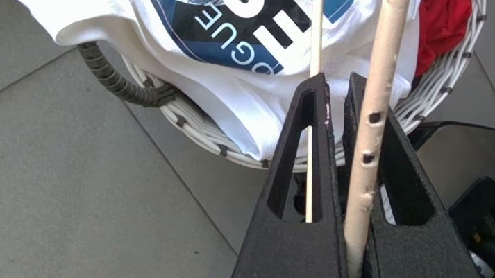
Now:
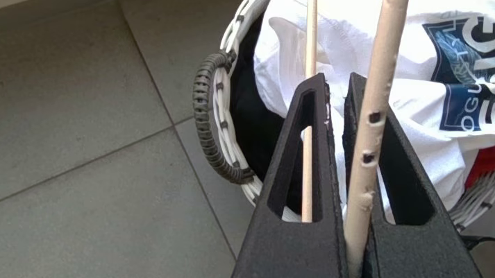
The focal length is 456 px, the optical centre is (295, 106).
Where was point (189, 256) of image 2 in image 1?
[129, 185]
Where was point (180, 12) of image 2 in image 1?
out of view
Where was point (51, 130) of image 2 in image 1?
out of view
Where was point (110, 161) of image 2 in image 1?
[10, 96]
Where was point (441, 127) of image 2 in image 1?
hidden
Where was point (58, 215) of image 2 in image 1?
out of view
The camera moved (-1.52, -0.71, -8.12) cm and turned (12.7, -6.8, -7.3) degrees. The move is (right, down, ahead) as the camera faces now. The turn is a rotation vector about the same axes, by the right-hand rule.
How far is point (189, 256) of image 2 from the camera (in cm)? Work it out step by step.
Same point in image 1: (129, 185)
Lens distortion: small
Without the rotation = (129, 185) rotated by (-12.7, 6.8, 7.3) degrees = (165, 270)
Disparity in x = 165 - 189 = -24 px
Pixels from centre = 165 - 295 = -130 px
Depth = (focal length × move right - pixels from centre × move ahead) / disparity = (456 × (-1.52) - (-130) × (-8.12)) / (-24) = (-693.12 - 1055.6) / (-24) = -1748.72 / (-24) = 72.9 cm
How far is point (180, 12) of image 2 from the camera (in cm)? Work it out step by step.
Same point in image 1: out of view, so can't triangulate
Depth by eye ≈ 77.4 cm
